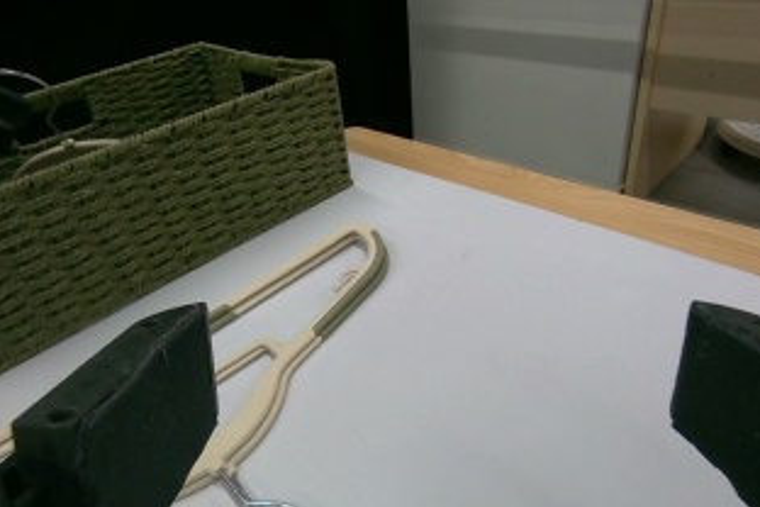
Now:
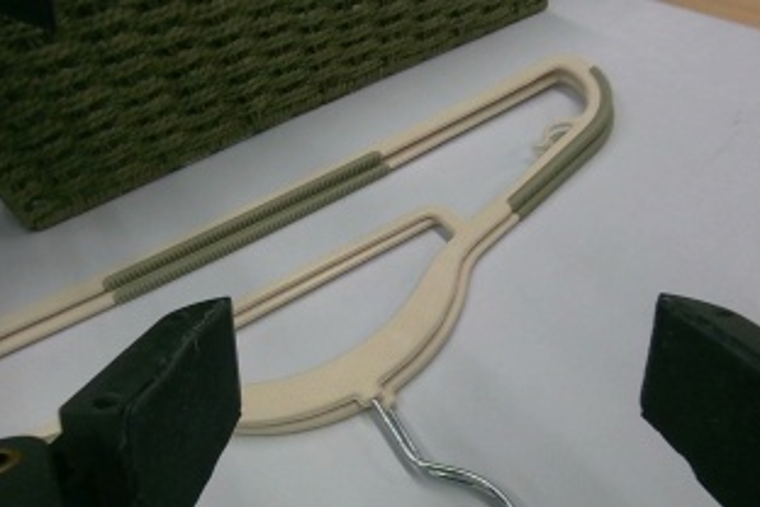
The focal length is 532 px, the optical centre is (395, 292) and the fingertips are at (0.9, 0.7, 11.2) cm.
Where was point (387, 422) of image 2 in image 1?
[230, 485]
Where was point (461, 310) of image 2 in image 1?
[281, 406]
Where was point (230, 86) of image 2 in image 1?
[114, 269]
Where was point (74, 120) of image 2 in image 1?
out of view
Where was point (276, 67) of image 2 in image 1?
[149, 251]
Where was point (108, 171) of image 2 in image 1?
[18, 342]
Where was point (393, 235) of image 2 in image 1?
[237, 361]
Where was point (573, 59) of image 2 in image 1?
[361, 225]
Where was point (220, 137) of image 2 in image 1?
[109, 305]
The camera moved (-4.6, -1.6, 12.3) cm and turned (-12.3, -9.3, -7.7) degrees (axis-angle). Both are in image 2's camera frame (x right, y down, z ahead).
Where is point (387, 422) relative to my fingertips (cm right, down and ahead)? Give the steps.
Same point in image 1: (230, 485)
Lens distortion: small
Corrected for the turn = (230, 485) rotated by (12.3, 9.3, 7.7) degrees = (312, 343)
Disparity in y = 343 - 422 = -79 px
Pixels from centre = 343 - 292 = 51 px
Depth = (focal length · move down - pixels from centre · move ahead) / disparity = (532 · (-1.6) - 51 · 12.3) / (-79) = (-851.2 - 627.3) / (-79) = -1478.5 / (-79) = 18.7 cm
Right of the camera = (x - centre x) · depth / focal length = (387 - 395) · 18.7 / 532 = -0.3 cm
Down from the camera = (y - centre y) · depth / focal length = (422 - 292) · 18.7 / 532 = 4.6 cm
Offset = (right, down, depth) - fingertips = (-0.3, 4.6, 18.7) - (0.9, 0.7, 11.2) = (-1.2, 3.9, 7.5) cm
Between the fingers? no
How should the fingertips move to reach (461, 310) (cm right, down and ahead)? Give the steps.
Same point in image 1: (281, 406)
Lens distortion: small
Corrected for the turn = (281, 406) rotated by (12.3, 9.3, 7.7) degrees = (364, 279)
Disparity in x = 364 - 461 = -97 px
Pixels from centre = 364 - 395 = -31 px
Depth = (focal length · move right - pixels from centre · move ahead) / disparity = (532 · (-4.6) - (-31) · 12.3) / (-97) = (-2447.2 - (-381.3)) / (-97) = -2065.9 / (-97) = 21.3 cm
Right of the camera = (x - centre x) · depth / focal length = (461 - 395) · 21.3 / 532 = 2.6 cm
Down from the camera = (y - centre y) · depth / focal length = (310 - 292) · 21.3 / 532 = 0.7 cm
Offset = (right, down, depth) - fingertips = (2.6, 0.7, 21.3) - (0.9, 0.7, 11.2) = (1.7, 0.0, 10.1) cm
Between the fingers? no
